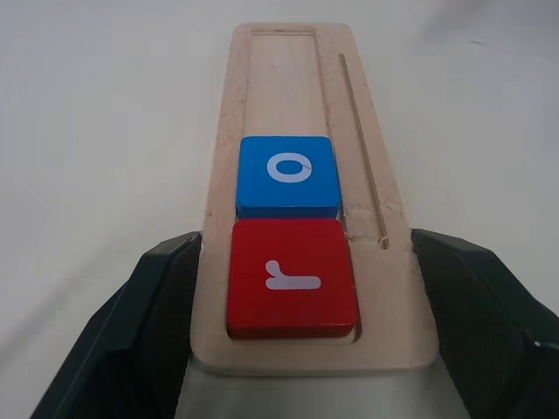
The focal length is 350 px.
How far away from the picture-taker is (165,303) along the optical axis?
7.0cm

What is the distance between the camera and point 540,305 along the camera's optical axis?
0.204ft

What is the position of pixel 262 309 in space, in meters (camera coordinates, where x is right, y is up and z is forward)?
(-0.004, -0.023, 0.081)

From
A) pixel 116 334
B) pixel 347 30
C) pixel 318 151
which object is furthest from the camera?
pixel 347 30

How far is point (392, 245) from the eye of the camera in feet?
0.33

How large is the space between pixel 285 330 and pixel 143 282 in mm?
34

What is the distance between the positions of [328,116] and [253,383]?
9.8cm

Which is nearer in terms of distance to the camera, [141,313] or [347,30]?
[141,313]

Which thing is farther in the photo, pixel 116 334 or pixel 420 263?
pixel 420 263

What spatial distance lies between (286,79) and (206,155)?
0.163ft

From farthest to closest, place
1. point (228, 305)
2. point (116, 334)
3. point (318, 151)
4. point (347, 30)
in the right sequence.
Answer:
1. point (347, 30)
2. point (318, 151)
3. point (228, 305)
4. point (116, 334)

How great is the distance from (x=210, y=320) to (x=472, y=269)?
0.06 metres

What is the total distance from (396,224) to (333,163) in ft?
0.09

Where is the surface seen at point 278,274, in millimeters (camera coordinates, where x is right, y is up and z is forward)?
(0, -16, 87)

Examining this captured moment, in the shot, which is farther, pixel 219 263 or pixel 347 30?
pixel 347 30

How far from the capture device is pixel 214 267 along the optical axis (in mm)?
93

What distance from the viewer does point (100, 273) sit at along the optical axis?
0.346 ft

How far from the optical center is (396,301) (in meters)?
0.09

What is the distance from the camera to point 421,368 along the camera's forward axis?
8.1 cm

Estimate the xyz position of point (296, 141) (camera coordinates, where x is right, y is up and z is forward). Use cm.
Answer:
(0.6, 2.4, 11.7)

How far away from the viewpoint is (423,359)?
0.08 metres

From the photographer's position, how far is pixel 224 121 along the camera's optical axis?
133mm

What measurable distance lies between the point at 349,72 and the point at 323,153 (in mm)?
60
